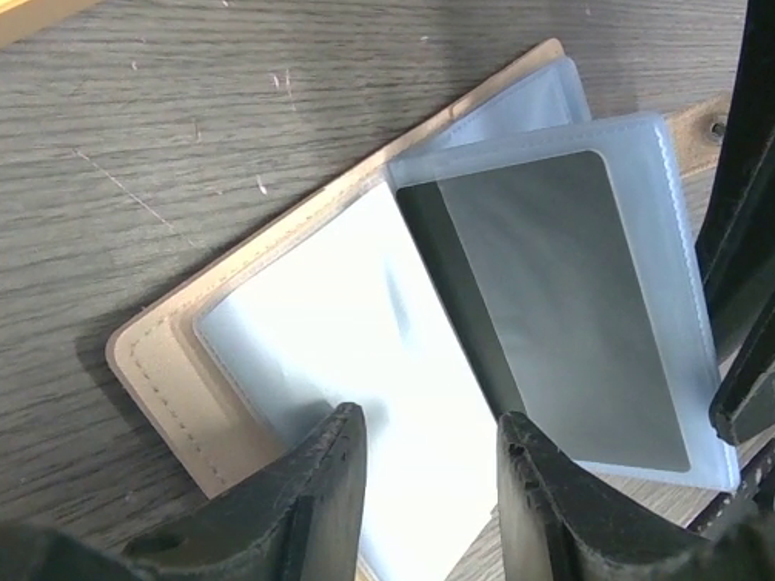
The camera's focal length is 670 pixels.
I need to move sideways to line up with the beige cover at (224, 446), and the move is 4.0 centimetres to the left.
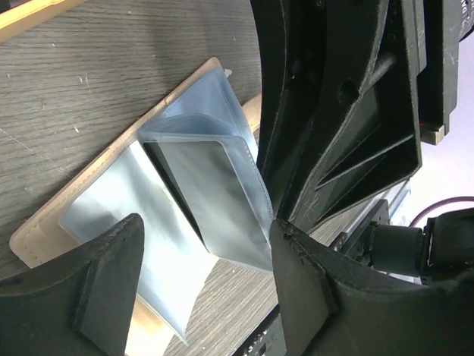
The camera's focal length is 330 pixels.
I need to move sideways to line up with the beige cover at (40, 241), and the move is 6.7 centimetres to the left.
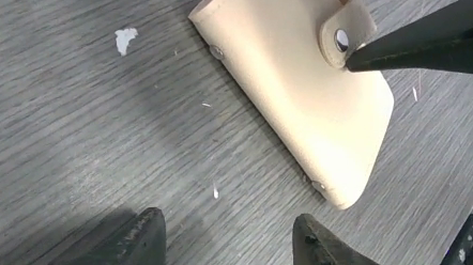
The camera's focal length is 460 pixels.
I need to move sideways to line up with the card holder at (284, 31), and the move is 2.1 centimetres to the right.
